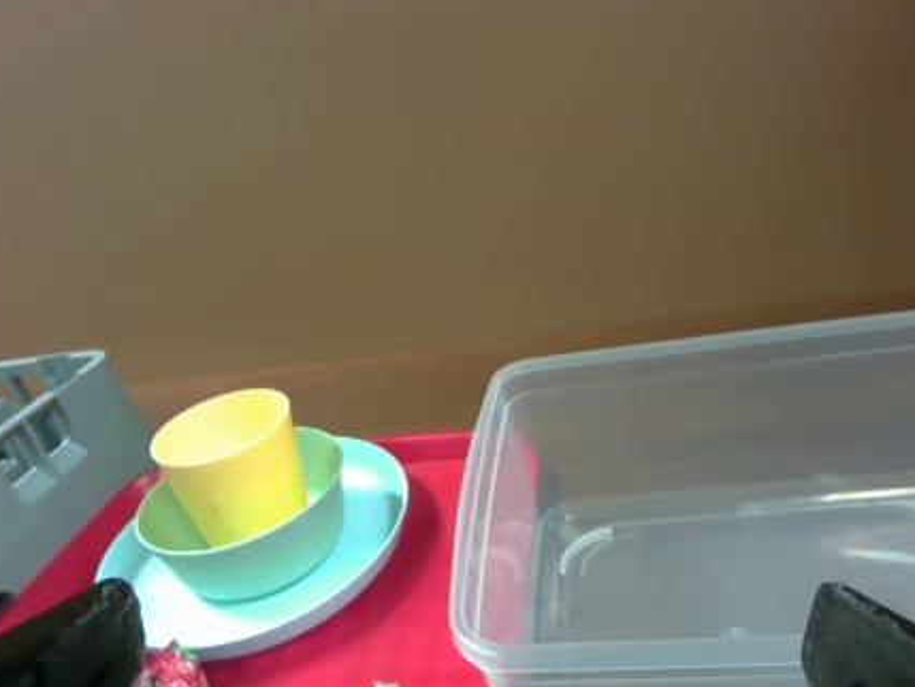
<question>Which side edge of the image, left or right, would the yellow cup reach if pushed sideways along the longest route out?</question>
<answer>Right</answer>
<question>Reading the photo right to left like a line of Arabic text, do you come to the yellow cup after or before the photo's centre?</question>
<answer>After</answer>
